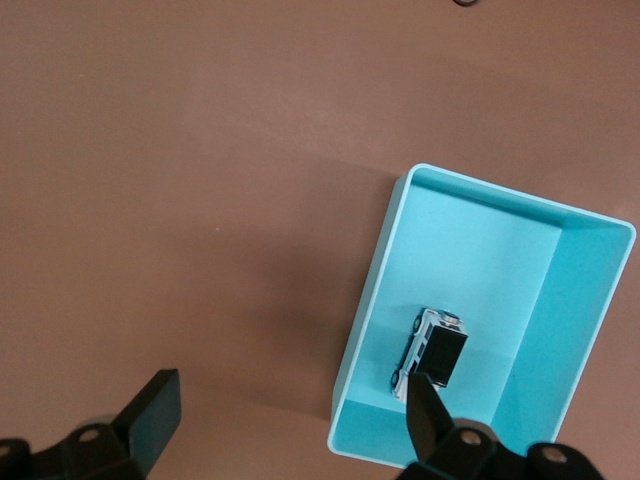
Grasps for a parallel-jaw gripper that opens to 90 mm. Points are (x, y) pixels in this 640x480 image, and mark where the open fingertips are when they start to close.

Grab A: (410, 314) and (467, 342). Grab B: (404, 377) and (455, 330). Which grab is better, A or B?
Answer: A

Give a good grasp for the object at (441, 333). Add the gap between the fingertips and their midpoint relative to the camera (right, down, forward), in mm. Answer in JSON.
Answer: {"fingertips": [[418, 367], [454, 307]], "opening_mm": 87, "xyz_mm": [141, 119, 476]}

